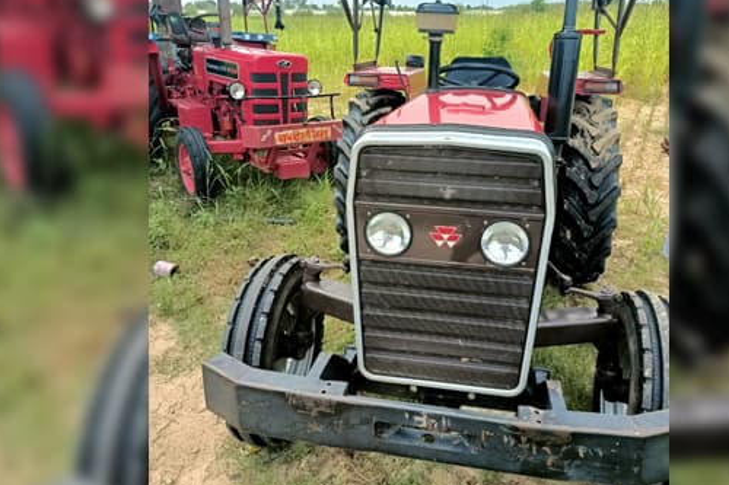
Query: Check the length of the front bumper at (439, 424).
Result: The maximum extent of the front bumper at (439, 424) is roughly 1.40m.
